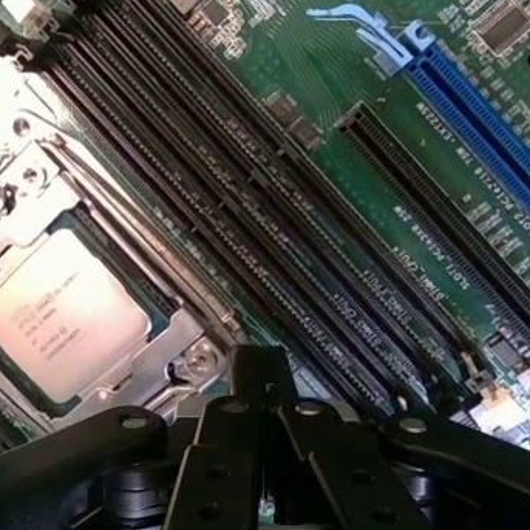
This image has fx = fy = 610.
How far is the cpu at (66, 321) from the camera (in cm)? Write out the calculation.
Real size ≈ 3.8 cm
Edge pixels: (18, 271), (110, 367)
Size in the image = sqrt((110 - 18)^2 + (367 - 271)^2) = 133 px
Distance = focal length * real size / size in the image = 610 * 3.8 / 133 = 17.4 cm
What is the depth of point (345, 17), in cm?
14.4
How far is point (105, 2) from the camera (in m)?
0.154
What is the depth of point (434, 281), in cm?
15.6
